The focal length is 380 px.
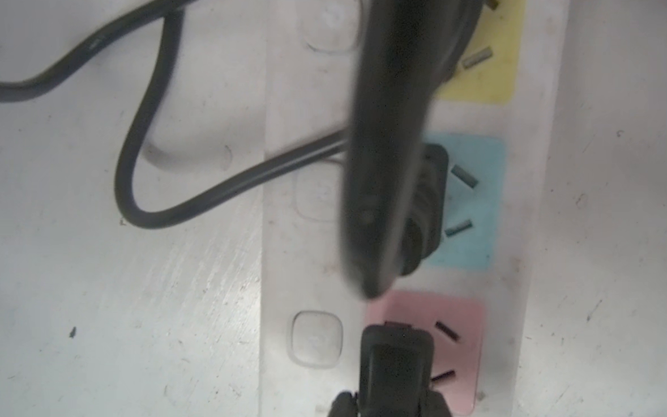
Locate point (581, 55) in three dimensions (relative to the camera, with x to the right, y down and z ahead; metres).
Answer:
(0.081, -0.047, 0.116)

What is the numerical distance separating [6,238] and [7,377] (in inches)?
2.29

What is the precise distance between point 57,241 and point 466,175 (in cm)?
15.9

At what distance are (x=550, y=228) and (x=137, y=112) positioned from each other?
0.499 ft

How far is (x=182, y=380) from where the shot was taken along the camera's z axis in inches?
6.40

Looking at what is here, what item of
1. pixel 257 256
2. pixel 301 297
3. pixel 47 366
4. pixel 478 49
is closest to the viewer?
pixel 478 49

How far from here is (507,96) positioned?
99mm

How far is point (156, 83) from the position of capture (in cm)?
13.8

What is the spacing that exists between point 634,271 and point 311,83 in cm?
12.4

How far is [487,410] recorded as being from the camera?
114 millimetres

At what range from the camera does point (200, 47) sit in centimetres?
13.5

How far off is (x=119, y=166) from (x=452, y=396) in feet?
0.44

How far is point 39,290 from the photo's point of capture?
0.17m

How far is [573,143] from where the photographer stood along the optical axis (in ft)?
0.40

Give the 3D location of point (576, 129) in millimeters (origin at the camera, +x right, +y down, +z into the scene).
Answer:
(82, -25, 121)

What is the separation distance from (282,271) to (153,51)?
0.09m

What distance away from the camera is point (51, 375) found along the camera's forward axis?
172 mm

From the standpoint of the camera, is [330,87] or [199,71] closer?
[330,87]

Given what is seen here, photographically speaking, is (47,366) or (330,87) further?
(47,366)

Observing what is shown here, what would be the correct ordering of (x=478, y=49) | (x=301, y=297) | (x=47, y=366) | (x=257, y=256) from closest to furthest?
1. (x=478, y=49)
2. (x=301, y=297)
3. (x=257, y=256)
4. (x=47, y=366)

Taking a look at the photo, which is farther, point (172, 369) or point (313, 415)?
point (172, 369)

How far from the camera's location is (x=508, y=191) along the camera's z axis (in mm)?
103

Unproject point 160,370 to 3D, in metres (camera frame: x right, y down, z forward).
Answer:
(-0.070, 0.061, 0.163)
